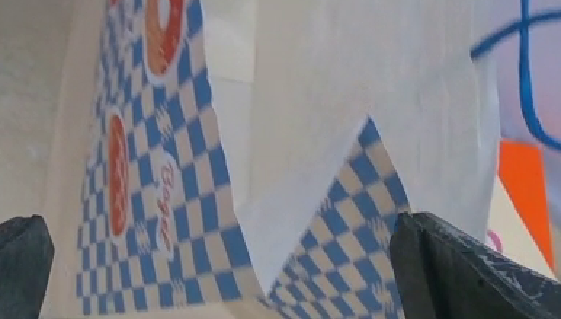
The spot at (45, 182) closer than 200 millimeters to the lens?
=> no
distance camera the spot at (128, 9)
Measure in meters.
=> Estimated at 0.254 meters.
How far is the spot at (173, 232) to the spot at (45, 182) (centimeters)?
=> Best guess: 23.7 centimeters.
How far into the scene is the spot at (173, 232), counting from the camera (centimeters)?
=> It's about 20.9 centimeters away.
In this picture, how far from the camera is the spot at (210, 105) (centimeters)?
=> The spot at (210, 105) sits about 18.1 centimeters away.
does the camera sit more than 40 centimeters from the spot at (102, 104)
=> no
